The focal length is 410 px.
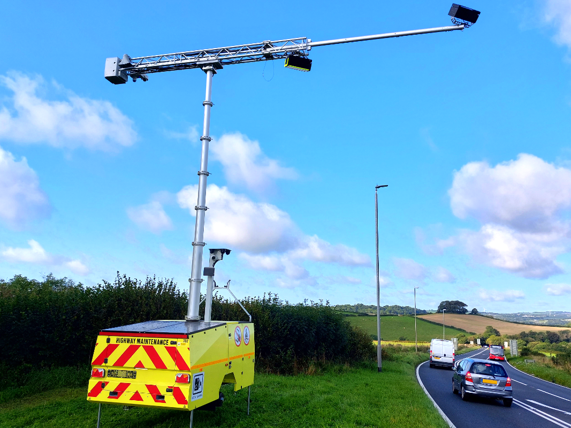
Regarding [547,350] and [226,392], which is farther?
[547,350]

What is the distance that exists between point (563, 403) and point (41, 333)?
21.5 metres

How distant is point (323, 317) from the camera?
2405 centimetres

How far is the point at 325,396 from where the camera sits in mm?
12836

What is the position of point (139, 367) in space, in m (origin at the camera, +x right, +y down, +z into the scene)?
(-2.65, 2.80, 7.43)

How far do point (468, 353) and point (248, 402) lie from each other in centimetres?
6876

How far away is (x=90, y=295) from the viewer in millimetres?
15810

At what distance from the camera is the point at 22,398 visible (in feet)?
39.8

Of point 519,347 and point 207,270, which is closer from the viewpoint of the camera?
point 207,270

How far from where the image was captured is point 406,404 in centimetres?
1254

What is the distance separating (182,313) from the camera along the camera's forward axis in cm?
1807

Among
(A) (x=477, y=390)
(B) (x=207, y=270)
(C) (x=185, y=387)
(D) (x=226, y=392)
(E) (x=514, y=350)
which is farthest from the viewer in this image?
(E) (x=514, y=350)

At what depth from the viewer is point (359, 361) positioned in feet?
88.2

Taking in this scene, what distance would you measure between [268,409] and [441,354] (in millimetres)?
29702

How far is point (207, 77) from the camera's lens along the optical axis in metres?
12.7

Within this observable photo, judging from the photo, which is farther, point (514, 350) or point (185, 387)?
point (514, 350)

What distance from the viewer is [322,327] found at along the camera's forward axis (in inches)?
928

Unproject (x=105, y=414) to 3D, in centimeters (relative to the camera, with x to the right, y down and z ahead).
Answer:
(-435, 484, 984)

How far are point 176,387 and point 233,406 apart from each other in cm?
424

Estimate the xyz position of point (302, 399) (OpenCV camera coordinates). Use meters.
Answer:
(0.50, 5.51, 12.14)

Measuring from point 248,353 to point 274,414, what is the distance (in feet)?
5.87

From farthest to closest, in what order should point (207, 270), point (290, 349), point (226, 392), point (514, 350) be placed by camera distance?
point (514, 350)
point (290, 349)
point (226, 392)
point (207, 270)

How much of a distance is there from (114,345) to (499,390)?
47.4 feet
